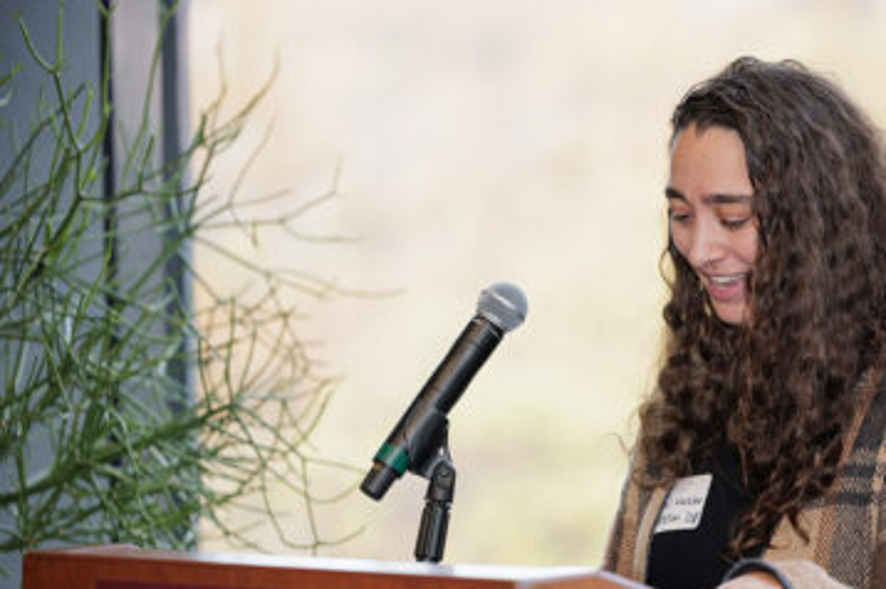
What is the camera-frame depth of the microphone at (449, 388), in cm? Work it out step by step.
Opposite edges: (517, 286), (375, 500)
Actual size across the view ≈ 24.4 cm
Apparent size = √((517 - 375)² + (500 - 286)²) = 257 px
Focal length ≈ 4650 px
Distance from the camera = focal length × actual size / apparent size = 4650 × 24.4 / 257 = 441.5 cm
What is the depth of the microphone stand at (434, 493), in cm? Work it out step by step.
Opposite edges: (444, 423), (434, 564)
Actual size across the view ≈ 13.3 cm
Apparent size = √((444 - 434)² + (564 - 423)²) = 141 px
Distance from the camera = focal length × actual size / apparent size = 4650 × 13.3 / 141 = 438.6 cm
